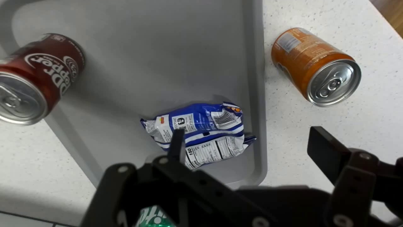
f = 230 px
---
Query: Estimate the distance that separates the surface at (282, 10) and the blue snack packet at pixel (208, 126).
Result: In the real scene, the surface at (282, 10) and the blue snack packet at pixel (208, 126) are separated by 16.9 cm, point to point.
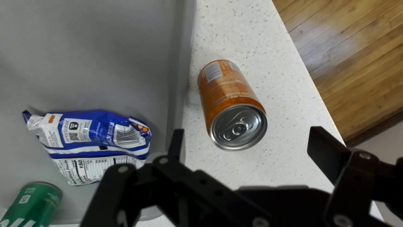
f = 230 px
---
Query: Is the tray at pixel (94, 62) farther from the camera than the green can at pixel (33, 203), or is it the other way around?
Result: Measured from the camera, the farther of the tray at pixel (94, 62) and the green can at pixel (33, 203) is the green can.
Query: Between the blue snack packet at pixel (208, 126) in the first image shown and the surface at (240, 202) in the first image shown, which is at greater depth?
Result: When the blue snack packet at pixel (208, 126) in the first image shown and the surface at (240, 202) in the first image shown are compared by camera distance, the farther is the blue snack packet at pixel (208, 126) in the first image shown.
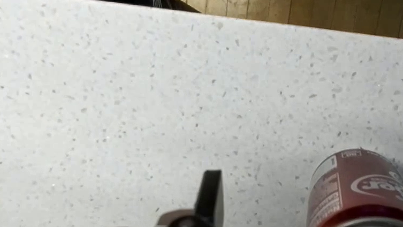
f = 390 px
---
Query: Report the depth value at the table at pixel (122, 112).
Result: Relative to the camera, the table at pixel (122, 112) sits at a depth of 27.1 cm.
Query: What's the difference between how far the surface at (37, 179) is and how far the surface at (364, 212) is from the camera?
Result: The additional distance from the camera to the surface at (37, 179), beyond the surface at (364, 212), is 16.2 cm.
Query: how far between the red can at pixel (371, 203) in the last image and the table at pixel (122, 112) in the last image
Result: The 3D distance between the red can at pixel (371, 203) in the last image and the table at pixel (122, 112) in the last image comes to 17.9 cm.
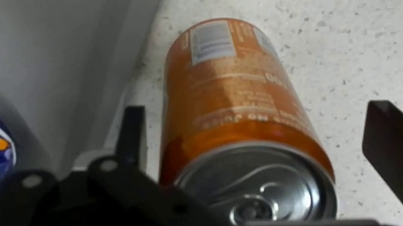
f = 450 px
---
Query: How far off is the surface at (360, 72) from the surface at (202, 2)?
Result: The distance of the surface at (202, 2) from the surface at (360, 72) is about 8.7 cm.
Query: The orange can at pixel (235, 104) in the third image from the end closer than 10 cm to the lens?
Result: No
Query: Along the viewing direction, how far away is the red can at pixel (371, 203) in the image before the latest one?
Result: The camera's distance to the red can at pixel (371, 203) in the image before the latest one comes out to 13.8 cm.
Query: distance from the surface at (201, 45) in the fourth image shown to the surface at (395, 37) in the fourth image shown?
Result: The actual distance between the surface at (201, 45) in the fourth image shown and the surface at (395, 37) in the fourth image shown is close to 10.0 cm.
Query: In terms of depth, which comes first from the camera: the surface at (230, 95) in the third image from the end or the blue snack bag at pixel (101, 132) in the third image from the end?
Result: Comparing the surface at (230, 95) in the third image from the end and the blue snack bag at pixel (101, 132) in the third image from the end, the smaller distance from the camera belongs to the surface at (230, 95) in the third image from the end.
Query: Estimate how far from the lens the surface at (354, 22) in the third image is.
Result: The surface at (354, 22) in the third image has a depth from the camera of 105.7 cm.
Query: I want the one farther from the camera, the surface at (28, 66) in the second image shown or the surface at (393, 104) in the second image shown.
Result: Between the surface at (28, 66) in the second image shown and the surface at (393, 104) in the second image shown, the one lying at greater depth is the surface at (393, 104) in the second image shown.
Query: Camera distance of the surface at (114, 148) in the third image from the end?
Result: The image puts the surface at (114, 148) in the third image from the end at a depth of 28.4 cm.
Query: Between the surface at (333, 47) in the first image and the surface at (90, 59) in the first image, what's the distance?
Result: A straight line from the surface at (333, 47) in the first image to the surface at (90, 59) in the first image would be 27.3 cm long.
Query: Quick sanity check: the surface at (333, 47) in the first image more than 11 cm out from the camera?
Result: Yes
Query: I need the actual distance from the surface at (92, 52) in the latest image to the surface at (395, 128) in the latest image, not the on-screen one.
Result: The 3D distance between the surface at (92, 52) in the latest image and the surface at (395, 128) in the latest image comes to 13.5 cm.
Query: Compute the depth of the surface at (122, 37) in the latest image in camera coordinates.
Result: The camera sees the surface at (122, 37) in the latest image at a depth of 20.8 cm.
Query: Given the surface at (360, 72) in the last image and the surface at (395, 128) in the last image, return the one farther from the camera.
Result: Of the surface at (360, 72) in the last image and the surface at (395, 128) in the last image, the camera is farther from the surface at (360, 72) in the last image.
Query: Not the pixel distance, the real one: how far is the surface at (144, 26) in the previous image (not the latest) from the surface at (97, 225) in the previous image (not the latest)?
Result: As the crow flies, the surface at (144, 26) in the previous image (not the latest) to the surface at (97, 225) in the previous image (not the latest) is 14.3 cm.
